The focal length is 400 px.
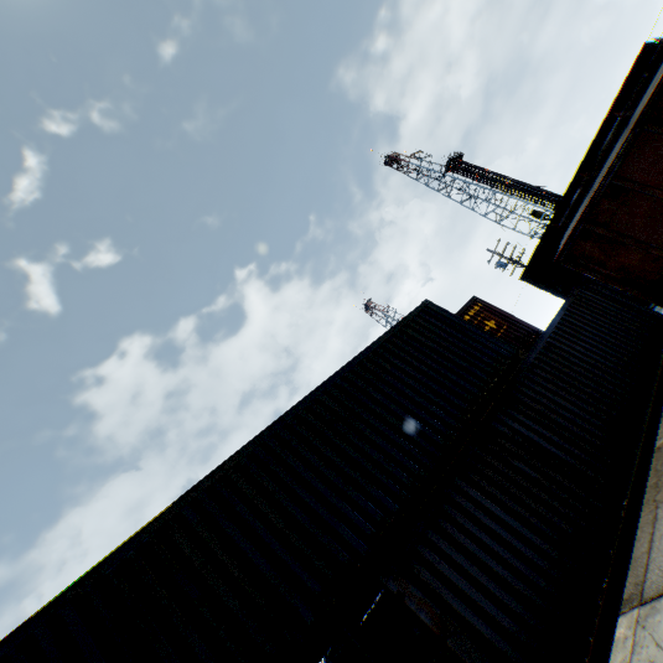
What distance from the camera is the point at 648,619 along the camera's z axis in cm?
532

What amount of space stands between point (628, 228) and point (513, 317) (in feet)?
29.6

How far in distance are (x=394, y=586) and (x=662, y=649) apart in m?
3.16

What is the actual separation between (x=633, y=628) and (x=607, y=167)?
703 cm

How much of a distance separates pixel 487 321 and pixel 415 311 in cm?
592

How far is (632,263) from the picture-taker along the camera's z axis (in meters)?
7.26

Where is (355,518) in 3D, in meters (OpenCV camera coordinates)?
(0.42, 3.05, 6.55)

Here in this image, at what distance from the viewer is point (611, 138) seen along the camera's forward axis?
7.66 meters

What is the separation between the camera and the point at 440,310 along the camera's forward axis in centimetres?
1108

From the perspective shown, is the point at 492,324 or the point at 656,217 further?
the point at 492,324

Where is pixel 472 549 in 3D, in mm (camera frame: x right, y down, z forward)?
(2318, 3512, 6487)

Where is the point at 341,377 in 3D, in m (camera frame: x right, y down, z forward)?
(0.27, 1.00, 8.80)

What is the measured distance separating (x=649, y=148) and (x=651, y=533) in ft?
20.5

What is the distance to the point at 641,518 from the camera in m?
7.13

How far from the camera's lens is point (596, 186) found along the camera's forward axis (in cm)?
705

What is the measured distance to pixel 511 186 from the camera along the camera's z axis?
169ft

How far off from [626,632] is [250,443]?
6170mm

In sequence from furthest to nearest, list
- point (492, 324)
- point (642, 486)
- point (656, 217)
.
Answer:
point (492, 324), point (642, 486), point (656, 217)

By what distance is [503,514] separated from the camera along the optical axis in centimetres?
699

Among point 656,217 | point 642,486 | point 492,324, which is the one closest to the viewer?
point 656,217

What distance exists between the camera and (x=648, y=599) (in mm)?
5574
